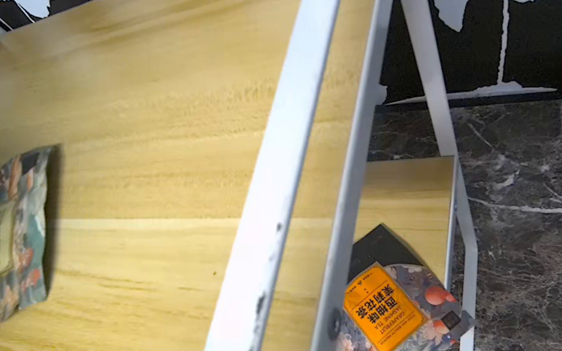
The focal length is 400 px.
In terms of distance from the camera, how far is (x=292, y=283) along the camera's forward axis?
0.100 m

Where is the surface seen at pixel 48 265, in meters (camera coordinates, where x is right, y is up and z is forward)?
(-0.086, -0.032, 0.150)

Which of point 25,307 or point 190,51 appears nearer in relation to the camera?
point 25,307

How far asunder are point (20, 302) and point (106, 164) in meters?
0.057

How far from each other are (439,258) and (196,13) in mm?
197

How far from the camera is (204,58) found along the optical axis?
0.171 m

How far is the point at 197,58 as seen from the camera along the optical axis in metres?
0.174

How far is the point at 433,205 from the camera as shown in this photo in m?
0.279

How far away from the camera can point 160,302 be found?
11.7 cm

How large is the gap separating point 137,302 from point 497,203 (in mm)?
409

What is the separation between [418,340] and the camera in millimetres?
230

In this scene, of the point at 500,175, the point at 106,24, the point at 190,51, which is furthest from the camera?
the point at 500,175

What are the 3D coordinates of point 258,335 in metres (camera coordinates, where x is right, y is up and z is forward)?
(-0.004, -0.027, 0.071)

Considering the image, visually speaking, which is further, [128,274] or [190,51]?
[190,51]

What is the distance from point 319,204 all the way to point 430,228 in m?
0.189

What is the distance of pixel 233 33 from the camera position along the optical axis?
0.557 feet

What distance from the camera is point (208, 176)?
0.441 ft

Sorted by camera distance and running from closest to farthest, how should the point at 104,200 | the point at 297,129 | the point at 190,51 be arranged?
1. the point at 297,129
2. the point at 104,200
3. the point at 190,51

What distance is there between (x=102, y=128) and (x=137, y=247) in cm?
6.8

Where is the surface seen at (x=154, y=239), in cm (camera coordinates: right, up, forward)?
(-4.1, -2.0, 13.1)

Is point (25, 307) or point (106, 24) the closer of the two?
point (25, 307)

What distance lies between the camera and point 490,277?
38.6cm

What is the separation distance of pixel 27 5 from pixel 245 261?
0.727 meters
